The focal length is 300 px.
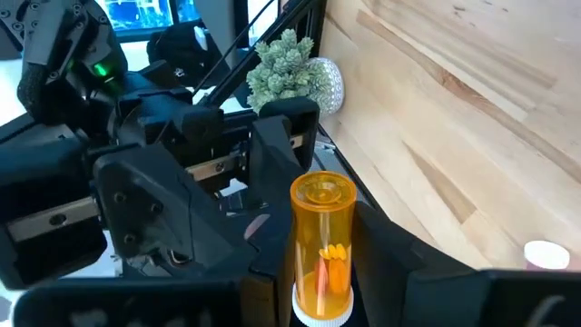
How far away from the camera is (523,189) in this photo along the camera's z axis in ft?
0.809

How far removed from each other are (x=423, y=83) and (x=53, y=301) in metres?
0.345

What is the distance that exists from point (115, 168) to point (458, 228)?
0.332 meters

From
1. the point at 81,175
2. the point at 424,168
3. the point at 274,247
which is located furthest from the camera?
the point at 424,168

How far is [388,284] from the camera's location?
0.225 ft

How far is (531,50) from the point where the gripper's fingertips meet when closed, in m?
0.223

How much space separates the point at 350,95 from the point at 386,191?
0.154 meters

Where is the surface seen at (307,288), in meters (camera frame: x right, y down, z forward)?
(0.004, 0.044, 0.104)

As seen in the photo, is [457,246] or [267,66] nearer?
[457,246]

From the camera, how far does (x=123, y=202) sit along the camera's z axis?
11.2 cm

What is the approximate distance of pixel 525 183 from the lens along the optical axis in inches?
9.60

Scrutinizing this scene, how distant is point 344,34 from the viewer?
1.409ft

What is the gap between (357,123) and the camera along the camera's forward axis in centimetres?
45.4

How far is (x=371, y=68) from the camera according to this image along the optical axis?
1.284 feet

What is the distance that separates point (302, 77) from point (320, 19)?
0.144 metres

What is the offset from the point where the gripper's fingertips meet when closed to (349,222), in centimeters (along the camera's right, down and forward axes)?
(0.7, 0.1, -1.4)

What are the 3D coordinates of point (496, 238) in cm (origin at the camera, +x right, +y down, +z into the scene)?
(19.3, 7.2, 28.0)

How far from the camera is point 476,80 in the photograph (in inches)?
10.33

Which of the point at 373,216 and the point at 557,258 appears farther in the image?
the point at 557,258

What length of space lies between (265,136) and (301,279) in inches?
2.73

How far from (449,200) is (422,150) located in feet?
0.207

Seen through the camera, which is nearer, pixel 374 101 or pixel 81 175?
pixel 81 175

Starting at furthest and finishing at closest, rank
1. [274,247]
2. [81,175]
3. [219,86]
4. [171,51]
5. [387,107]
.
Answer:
[171,51], [219,86], [387,107], [81,175], [274,247]

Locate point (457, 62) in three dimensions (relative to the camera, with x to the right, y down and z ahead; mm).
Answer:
(152, -95, 274)

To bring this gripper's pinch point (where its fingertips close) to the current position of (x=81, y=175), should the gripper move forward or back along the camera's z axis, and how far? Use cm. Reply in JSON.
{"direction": "forward", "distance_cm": 1.9}

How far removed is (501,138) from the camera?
25.3 cm

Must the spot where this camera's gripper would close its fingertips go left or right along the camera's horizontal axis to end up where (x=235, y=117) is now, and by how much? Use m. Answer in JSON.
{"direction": "left", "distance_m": 0.043}
